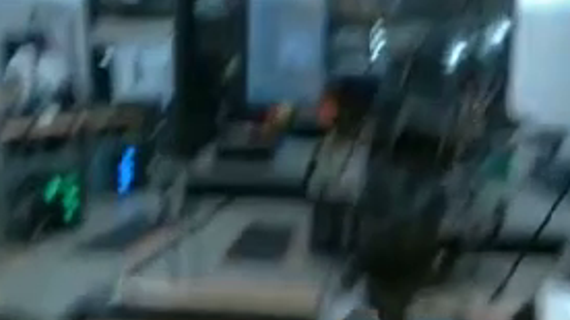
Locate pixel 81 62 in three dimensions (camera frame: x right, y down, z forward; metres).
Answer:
(-1.513, -0.710, 5.204)

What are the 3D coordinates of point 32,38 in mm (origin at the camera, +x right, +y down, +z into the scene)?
(-1810, -859, 5033)

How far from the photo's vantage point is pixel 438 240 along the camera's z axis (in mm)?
594

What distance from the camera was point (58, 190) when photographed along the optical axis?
201.21 inches

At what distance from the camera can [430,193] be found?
0.589 metres

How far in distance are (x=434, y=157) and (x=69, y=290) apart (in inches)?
138.82

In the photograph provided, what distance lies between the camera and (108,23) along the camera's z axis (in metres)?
5.164

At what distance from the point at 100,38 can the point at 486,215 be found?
4.912 meters

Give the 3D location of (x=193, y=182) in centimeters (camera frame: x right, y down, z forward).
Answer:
(-16.3, 4.3, 121.3)

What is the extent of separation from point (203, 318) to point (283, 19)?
0.710 meters

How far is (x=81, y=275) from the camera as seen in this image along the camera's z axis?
4069 mm

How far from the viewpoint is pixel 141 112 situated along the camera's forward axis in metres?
5.320

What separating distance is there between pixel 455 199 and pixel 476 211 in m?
0.024

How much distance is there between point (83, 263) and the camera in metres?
4.332

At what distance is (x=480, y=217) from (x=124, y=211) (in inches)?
202.82

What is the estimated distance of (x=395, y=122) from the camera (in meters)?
0.654

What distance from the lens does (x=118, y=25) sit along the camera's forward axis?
5158mm
